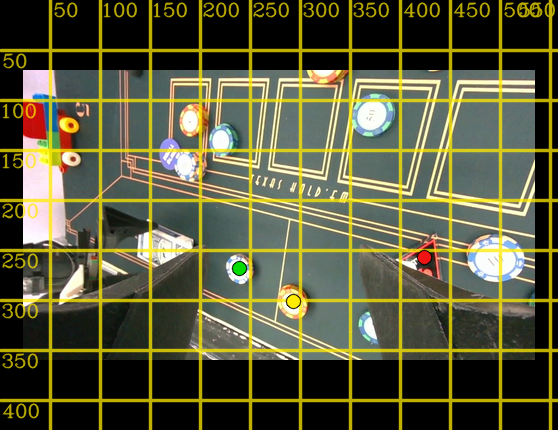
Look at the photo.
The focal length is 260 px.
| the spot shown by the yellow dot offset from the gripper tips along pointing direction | 2.7 in. |
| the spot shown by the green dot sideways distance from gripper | Left: 2.3 in. |
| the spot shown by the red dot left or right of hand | Right. |
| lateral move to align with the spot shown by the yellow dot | Right: 0.5 in. |
